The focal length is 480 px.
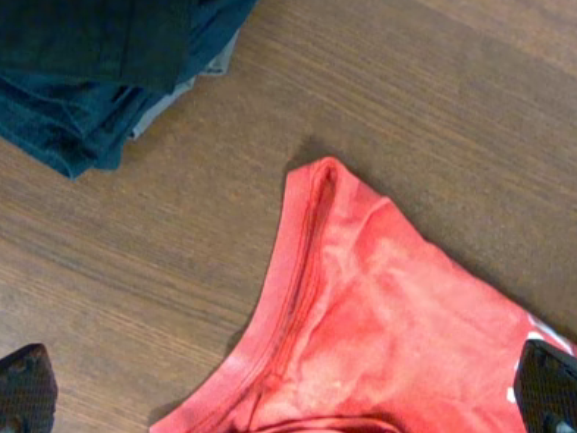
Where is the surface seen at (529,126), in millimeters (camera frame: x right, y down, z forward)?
(176, -66, 345)

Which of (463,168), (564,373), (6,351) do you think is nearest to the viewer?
(564,373)

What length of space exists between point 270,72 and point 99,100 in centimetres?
11.5

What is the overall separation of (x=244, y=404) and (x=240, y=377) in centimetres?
1.6

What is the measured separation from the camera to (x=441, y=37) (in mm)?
342

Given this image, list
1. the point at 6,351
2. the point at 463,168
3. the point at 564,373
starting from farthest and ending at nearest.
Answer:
the point at 463,168 → the point at 6,351 → the point at 564,373

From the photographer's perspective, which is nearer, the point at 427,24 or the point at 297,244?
the point at 297,244

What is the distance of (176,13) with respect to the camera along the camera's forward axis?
0.247 meters

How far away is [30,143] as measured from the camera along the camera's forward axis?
27.5 centimetres

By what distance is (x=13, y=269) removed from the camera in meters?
0.287

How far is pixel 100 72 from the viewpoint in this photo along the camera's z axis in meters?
0.241

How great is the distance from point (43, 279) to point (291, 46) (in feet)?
0.720

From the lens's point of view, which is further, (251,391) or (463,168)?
(463,168)

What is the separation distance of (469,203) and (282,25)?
0.179m

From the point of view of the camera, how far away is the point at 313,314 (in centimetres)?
30.2

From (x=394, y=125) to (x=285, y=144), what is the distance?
7.8 cm

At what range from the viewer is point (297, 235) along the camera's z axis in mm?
309

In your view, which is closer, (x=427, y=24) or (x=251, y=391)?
(x=251, y=391)

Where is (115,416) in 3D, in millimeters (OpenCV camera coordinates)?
(-104, 119, 288)

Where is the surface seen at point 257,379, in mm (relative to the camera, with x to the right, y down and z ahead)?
(-19, 100, 296)

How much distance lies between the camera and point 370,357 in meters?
0.305

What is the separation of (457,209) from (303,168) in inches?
4.42

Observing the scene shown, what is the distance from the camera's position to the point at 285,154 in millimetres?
317
